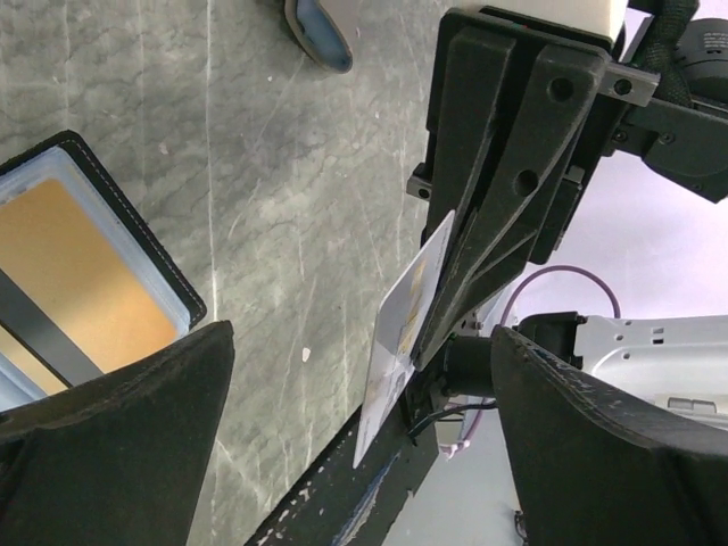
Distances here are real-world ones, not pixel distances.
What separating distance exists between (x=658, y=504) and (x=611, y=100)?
0.540ft

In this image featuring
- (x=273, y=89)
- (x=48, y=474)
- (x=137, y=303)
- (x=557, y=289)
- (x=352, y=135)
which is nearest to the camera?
(x=48, y=474)

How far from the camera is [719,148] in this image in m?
0.217

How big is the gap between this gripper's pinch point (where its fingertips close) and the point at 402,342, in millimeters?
33

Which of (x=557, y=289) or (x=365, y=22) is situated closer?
(x=365, y=22)

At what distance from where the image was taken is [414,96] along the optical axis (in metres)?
0.493

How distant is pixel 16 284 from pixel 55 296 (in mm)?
14

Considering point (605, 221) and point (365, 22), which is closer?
point (365, 22)

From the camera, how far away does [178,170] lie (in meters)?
0.256

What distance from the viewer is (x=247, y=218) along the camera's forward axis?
0.296 meters

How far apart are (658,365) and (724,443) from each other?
37.8cm

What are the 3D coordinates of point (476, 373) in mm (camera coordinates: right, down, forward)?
(113, 101, 488)

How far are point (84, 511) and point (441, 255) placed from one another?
13.3 cm

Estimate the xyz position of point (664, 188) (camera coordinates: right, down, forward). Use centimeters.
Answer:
(38.4, -10.8, 61.0)

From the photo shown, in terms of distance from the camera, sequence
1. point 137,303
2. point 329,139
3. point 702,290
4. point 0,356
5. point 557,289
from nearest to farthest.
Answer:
point 0,356
point 137,303
point 329,139
point 702,290
point 557,289

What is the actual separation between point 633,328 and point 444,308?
0.298 metres

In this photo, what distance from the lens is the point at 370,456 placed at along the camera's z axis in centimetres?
40.5

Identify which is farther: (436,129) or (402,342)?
(436,129)

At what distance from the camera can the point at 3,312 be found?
0.582 feet

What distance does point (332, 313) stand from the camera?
0.367 m

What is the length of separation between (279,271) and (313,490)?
15.7cm

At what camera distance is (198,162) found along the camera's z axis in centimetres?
26.7

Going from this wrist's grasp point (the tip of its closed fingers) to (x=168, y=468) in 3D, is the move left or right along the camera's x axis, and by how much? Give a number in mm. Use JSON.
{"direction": "left", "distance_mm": 41}

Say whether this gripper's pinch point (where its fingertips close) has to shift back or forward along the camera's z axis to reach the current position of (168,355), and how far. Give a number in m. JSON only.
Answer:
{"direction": "back", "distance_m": 0.036}

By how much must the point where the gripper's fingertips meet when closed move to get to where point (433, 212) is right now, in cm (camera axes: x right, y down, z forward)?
(2.8, -4.2, 4.0)

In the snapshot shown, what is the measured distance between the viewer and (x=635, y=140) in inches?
9.30

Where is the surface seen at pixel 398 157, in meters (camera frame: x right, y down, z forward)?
(0.033, -0.108, 0.462)
